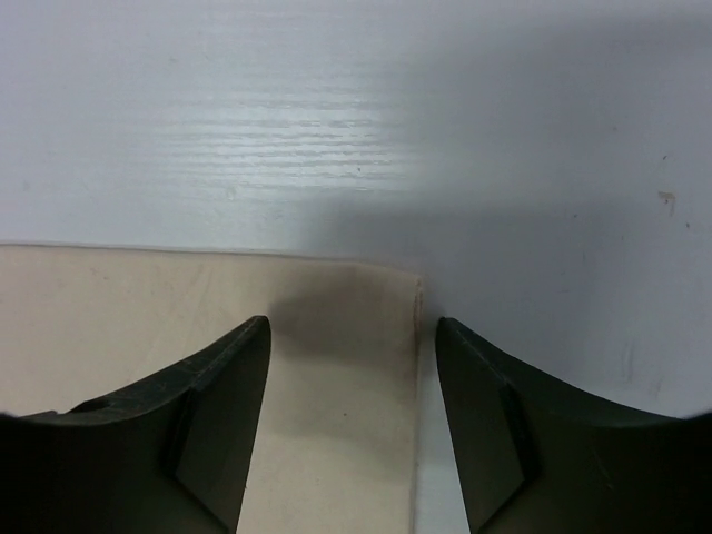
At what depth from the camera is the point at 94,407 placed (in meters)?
0.072

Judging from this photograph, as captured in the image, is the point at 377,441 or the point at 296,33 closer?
the point at 296,33

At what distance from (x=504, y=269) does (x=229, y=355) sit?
87 millimetres

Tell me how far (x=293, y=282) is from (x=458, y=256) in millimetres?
56

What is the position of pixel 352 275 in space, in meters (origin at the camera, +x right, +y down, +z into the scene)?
(-0.001, 0.003, 0.147)

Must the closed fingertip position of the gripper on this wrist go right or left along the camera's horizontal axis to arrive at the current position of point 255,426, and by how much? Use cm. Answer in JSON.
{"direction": "left", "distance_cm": 2.6}

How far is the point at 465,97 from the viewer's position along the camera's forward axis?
127 millimetres

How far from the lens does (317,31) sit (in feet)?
0.421

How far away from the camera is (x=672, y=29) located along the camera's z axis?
11.4 centimetres

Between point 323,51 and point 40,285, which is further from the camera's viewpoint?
point 40,285

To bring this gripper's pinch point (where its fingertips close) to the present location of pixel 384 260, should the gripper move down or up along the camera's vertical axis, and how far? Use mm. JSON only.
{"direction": "up", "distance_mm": 20}

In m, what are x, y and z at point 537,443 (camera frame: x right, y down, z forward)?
(0.030, 0.029, 0.070)

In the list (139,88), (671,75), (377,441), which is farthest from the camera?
(377,441)

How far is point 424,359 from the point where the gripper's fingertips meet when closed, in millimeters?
31

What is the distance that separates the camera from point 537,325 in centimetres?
14.2

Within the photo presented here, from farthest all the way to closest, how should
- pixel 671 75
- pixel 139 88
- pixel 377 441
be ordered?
pixel 377 441 → pixel 139 88 → pixel 671 75

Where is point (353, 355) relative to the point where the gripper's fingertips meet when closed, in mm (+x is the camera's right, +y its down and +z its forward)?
(3, 13, 5)

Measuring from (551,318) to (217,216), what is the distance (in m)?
0.115

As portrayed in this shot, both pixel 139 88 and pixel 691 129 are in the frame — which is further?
pixel 139 88

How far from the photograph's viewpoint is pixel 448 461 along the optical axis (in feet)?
0.528

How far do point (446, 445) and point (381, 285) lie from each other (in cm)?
6.6

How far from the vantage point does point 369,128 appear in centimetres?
13.4

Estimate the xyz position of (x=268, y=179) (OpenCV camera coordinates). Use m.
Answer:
(-0.028, -0.028, 0.143)

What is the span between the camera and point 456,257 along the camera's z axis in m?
0.140

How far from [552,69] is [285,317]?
0.113 metres

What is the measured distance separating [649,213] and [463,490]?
9.6 centimetres

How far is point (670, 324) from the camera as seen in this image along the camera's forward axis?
13.5 cm
